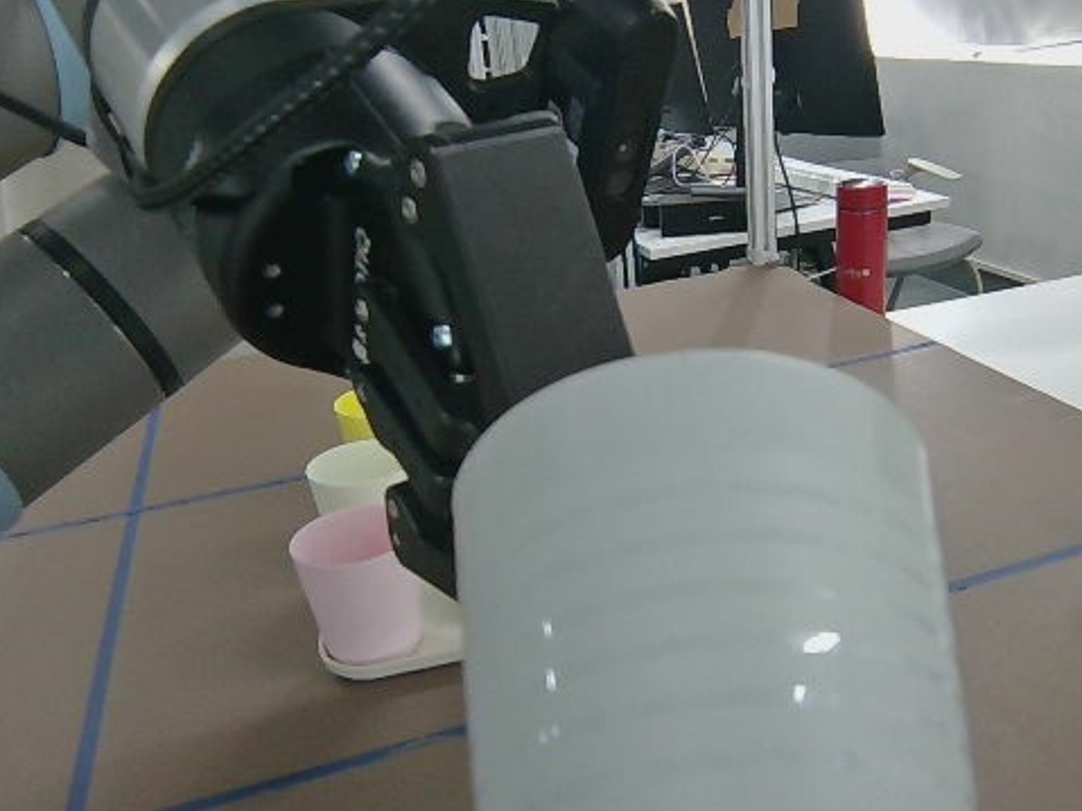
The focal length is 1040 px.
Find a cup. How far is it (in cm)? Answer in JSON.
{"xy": [362, 597], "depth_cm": 62.4}
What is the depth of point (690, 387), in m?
0.16
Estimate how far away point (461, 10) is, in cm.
28.9
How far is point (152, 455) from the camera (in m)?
1.00
